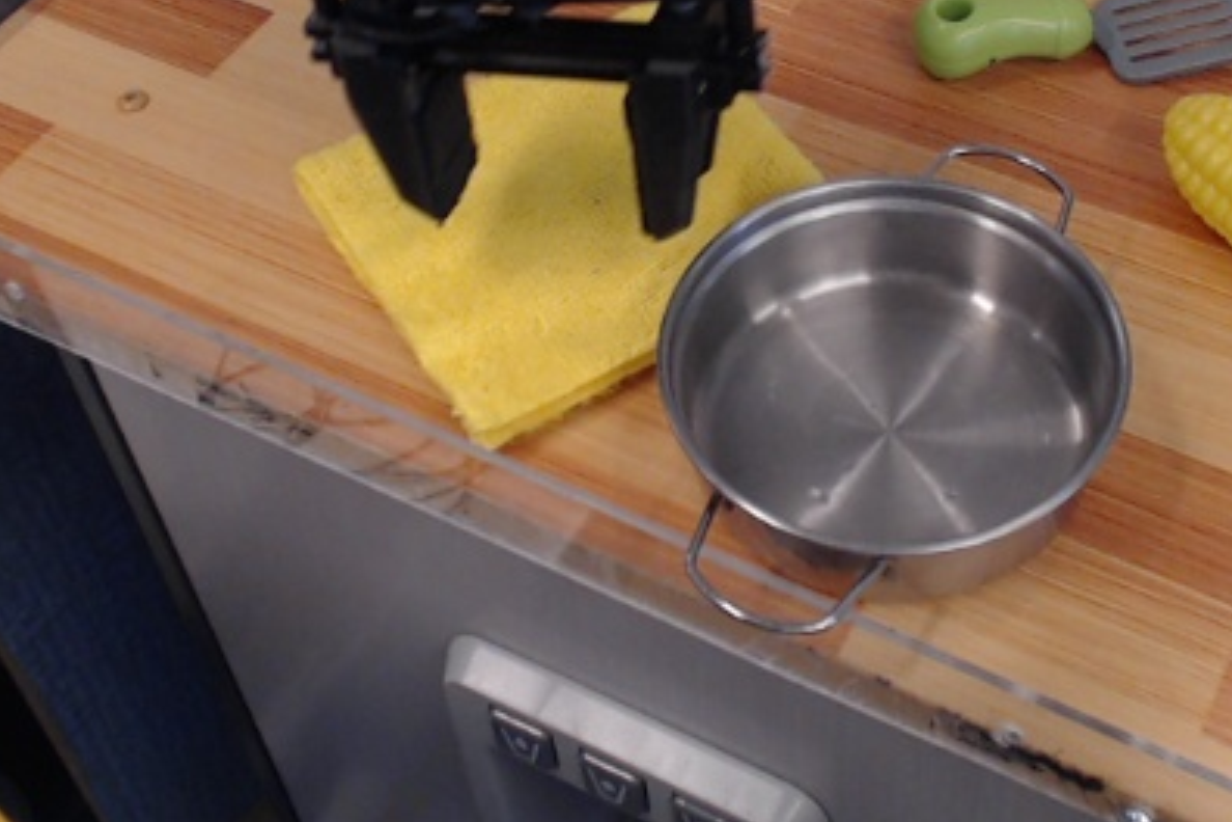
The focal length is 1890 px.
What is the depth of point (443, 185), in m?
0.428
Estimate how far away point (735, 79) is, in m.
0.392
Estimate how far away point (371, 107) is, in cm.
40.7
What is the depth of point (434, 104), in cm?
41.9
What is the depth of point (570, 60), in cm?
39.8
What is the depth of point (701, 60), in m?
0.387
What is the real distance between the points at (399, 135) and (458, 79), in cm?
2.6
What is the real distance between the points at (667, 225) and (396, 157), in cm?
6.2
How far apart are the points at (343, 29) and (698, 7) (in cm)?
7.6
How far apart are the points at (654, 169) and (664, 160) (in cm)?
0.4
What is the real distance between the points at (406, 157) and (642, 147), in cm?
5.6
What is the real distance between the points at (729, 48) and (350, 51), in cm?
8.0
